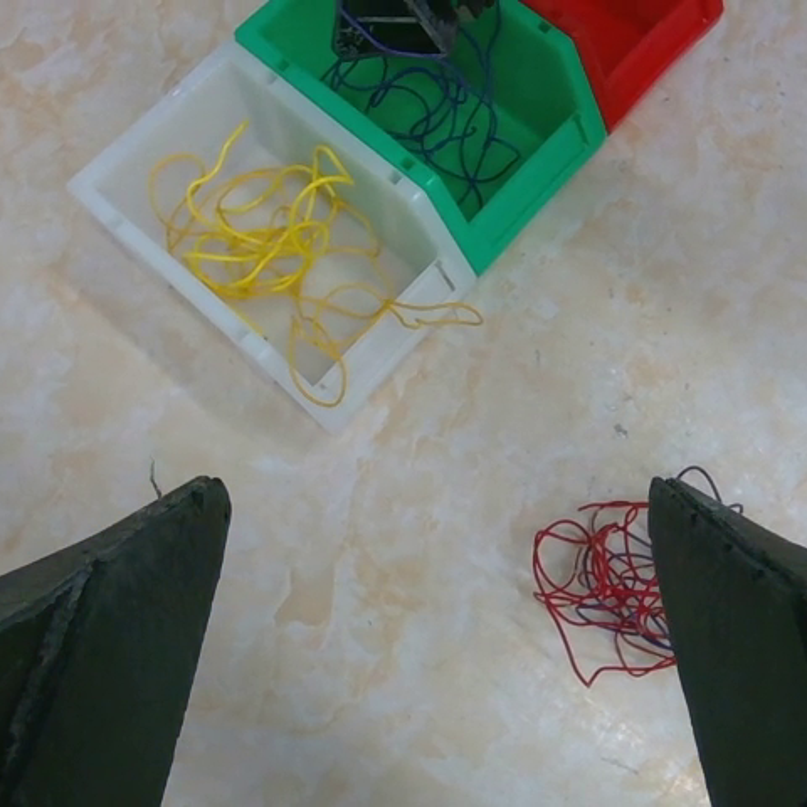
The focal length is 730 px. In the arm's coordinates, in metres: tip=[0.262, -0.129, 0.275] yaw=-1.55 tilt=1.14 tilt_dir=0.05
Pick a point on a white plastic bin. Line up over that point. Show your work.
White plastic bin: pixel (232, 91)
Going straight down, the gripper lands at: (461, 564)
Error right in the image ≈ -0.123 m
Error up in the image ≈ 0.252 m
Image right, in the arm's axes = (cos(yaw), sin(yaw)) = (cos(-1.55), sin(-1.55)) = (0.021, -1.000)
Image up, in the arm's axes = (-sin(yaw), cos(yaw)) = (1.000, 0.021)
Move = error right × image right + error up × image up = -0.123 × (0.021, -1.000) + 0.252 × (1.000, 0.021) = (0.249, 0.128) m
Goal = tip + move = (0.262, -0.129) + (0.249, 0.128) = (0.511, -0.001) m
Distance to move = √(0.249² + 0.128²) = 0.280 m
Already lined up (within 0.02 m)? 0.280 ≥ 0.02, so no
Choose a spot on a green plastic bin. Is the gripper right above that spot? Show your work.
Green plastic bin: pixel (550, 116)
Going straight down, the gripper lands at: (461, 564)
Error right in the image ≈ 0.056 m
Error up in the image ≈ 0.262 m
Image right, in the arm's axes = (cos(yaw), sin(yaw)) = (cos(-1.55), sin(-1.55)) = (0.021, -1.000)
Image up, in the arm's axes = (-sin(yaw), cos(yaw)) = (1.000, 0.021)
Move = error right × image right + error up × image up = 0.056 × (0.021, -1.000) + 0.262 × (1.000, 0.021) = (0.263, -0.050) m
Goal = tip + move = (0.262, -0.129) + (0.263, -0.050) = (0.525, -0.179) m
Distance to move = √(0.263² + (-0.050)²) = 0.268 m
Lined up (within 0.02 m)? 0.268 ≥ 0.02, so no
